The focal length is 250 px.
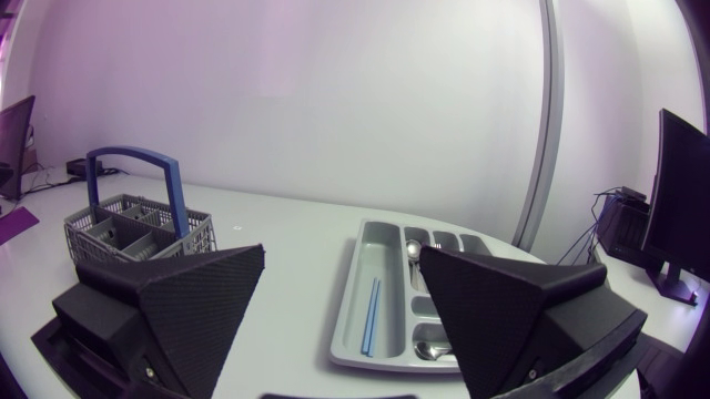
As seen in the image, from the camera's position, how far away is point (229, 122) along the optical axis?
75.8 cm

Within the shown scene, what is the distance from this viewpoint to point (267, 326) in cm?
28.4

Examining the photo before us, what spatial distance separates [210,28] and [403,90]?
0.712m

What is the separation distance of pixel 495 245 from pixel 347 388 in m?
0.580

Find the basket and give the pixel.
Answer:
(139,227)

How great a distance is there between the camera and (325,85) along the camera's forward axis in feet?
2.395

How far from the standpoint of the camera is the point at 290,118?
2.477 feet

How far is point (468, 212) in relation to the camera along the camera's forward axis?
82.3 centimetres

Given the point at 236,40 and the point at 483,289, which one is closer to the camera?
the point at 483,289

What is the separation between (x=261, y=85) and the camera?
0.729 meters

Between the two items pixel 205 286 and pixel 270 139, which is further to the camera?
pixel 270 139

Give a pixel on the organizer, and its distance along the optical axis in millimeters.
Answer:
(373,238), 549 millimeters

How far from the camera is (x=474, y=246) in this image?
0.507m

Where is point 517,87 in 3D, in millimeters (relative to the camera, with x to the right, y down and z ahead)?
(627, -363, 707)

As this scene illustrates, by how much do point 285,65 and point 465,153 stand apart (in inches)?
25.61

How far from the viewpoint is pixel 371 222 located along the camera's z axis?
1.775 ft

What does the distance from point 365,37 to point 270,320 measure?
2.549ft

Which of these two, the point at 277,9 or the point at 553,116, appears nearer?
the point at 553,116

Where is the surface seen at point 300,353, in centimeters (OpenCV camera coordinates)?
(-5.3, 19.8, 25.0)
